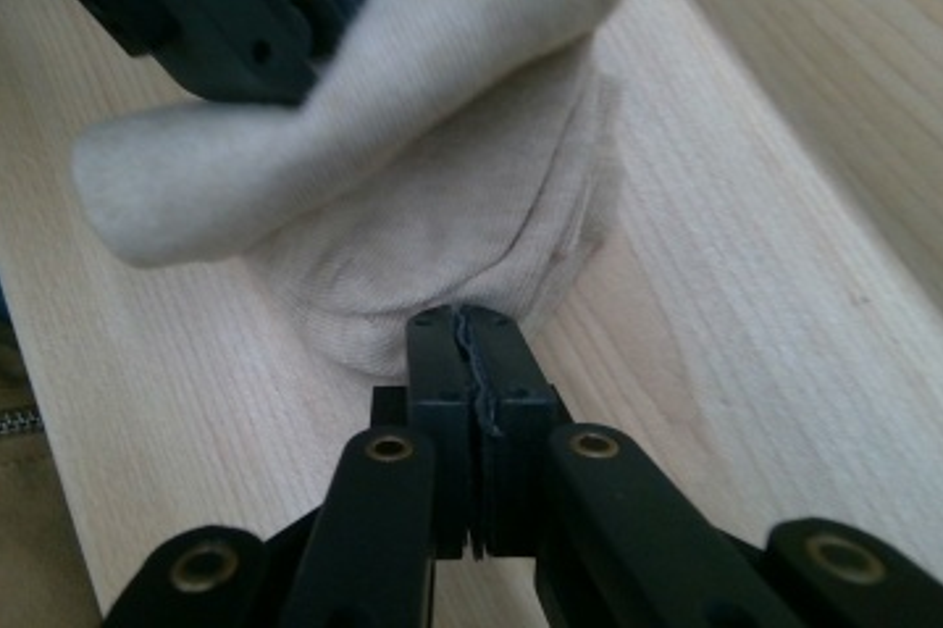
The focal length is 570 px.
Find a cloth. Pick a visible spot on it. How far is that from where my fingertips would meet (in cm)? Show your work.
Where the fingertips would meet: at (451, 345), depth ≈ 11.2 cm
Cloth: at (408, 195), depth ≈ 10.4 cm
Forward = object depth - fingertip depth = 10.4 - 11.2 = -0.8 cm
Right of the fingertips ≈ -0.8 cm
Down from the fingertips ≈ -2.8 cm
Distance = √(forward² + right² + down²) = √((-0.8)² + (-0.8)² + (-2.8)²) = 3.0 cm
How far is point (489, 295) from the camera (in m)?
0.09
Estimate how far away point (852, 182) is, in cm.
10.9
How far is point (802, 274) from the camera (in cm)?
10.7
